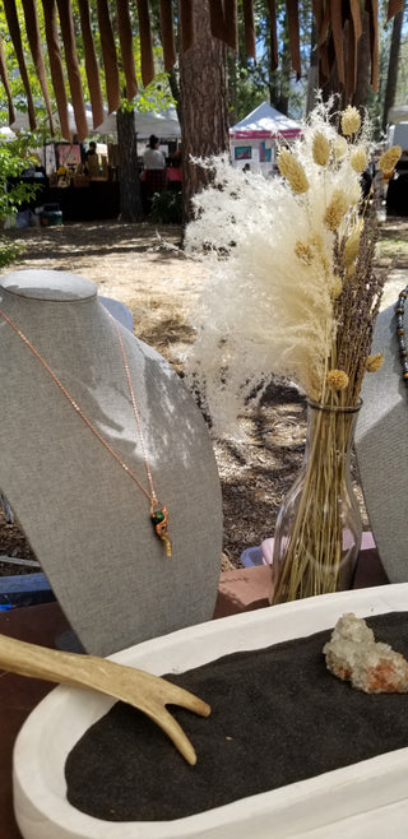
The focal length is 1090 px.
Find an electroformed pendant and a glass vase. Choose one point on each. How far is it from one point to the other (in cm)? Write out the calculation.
Electroformed pendant: pixel (161, 524), depth: about 105.4 cm
Glass vase: pixel (319, 511), depth: about 104.2 cm
Offset in the image plane: about 15.2 cm
Depth offset = 105.4 - 104.2 = 1.2 cm
Distance = sqrt(offset in the image plane^2 + depth offset^2) = sqrt(15.2^2 + 1.2^2) = 15.2 cm
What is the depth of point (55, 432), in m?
1.017
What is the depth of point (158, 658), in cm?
94.4
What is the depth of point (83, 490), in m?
1.021
